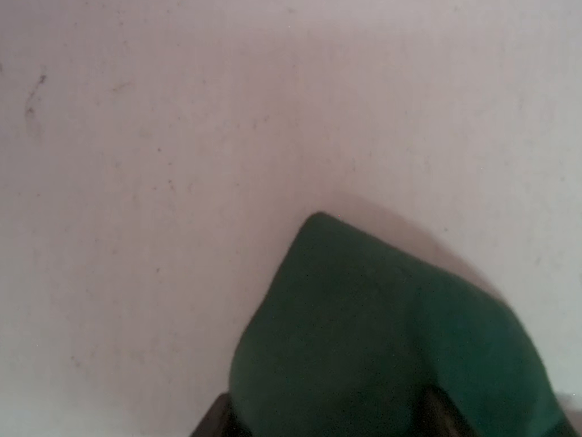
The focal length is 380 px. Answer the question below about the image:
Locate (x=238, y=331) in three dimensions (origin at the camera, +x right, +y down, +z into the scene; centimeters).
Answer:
(-1.3, 2.8, 10.4)

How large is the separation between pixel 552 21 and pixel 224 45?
8.1 centimetres

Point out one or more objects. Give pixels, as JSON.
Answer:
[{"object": "green cloth", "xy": [365, 337]}]

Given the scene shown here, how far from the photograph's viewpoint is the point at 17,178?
0.349 feet

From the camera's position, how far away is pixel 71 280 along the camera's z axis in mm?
108

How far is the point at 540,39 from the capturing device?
0.09 metres

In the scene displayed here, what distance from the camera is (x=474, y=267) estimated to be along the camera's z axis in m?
0.09

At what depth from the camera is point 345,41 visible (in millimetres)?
92

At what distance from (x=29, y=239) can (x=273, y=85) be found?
0.07 m

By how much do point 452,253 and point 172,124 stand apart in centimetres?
7.8

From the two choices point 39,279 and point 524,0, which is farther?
point 39,279

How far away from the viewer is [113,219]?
0.10m

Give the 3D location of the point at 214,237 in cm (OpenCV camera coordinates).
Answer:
(-1.9, 0.4, 10.2)

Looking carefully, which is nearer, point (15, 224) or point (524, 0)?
point (524, 0)

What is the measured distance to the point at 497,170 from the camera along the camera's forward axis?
9.0 centimetres

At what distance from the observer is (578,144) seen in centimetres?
8.7
